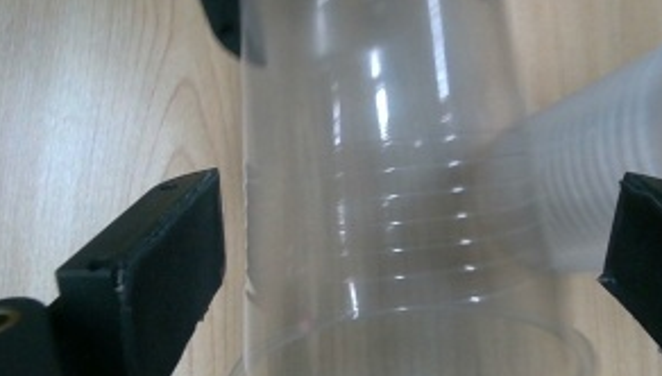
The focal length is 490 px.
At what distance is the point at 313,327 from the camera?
187 mm

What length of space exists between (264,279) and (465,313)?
0.272 ft

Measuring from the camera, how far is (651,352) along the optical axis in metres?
0.218

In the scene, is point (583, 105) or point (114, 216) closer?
point (583, 105)

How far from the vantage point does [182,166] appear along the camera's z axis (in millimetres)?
191

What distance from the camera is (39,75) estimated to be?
0.612ft

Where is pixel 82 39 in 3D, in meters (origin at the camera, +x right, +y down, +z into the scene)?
(-0.094, -0.056, 0.192)

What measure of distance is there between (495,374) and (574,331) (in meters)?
0.044

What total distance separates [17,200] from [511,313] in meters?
0.193

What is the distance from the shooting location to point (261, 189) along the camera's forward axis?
19.1cm

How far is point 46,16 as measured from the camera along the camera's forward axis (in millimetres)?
191

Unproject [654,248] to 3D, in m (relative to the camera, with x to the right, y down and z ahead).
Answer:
(0.054, 0.010, 0.078)

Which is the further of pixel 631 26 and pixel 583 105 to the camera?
pixel 631 26

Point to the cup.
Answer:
[386,200]

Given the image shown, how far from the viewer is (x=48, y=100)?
185 millimetres

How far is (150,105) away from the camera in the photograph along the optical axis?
0.632 feet

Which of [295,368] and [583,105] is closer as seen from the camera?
[583,105]

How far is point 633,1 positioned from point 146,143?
26.0 centimetres
